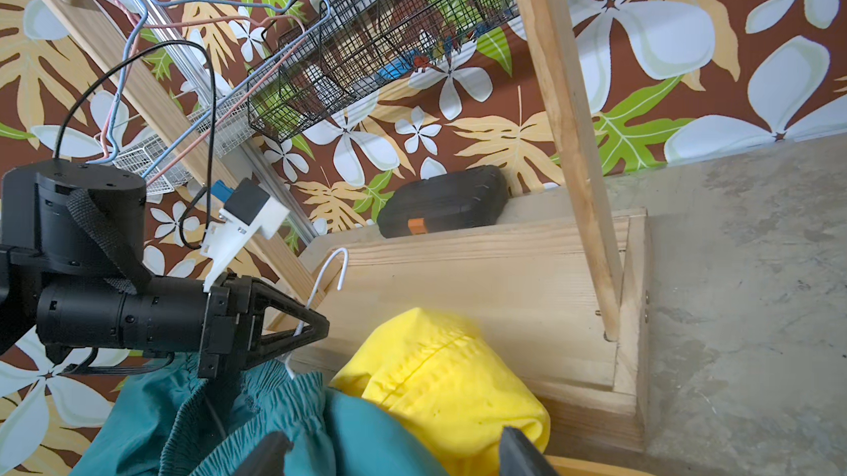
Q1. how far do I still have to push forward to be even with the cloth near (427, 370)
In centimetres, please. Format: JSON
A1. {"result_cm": 11.6}

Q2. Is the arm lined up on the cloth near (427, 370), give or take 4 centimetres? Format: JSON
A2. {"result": false}

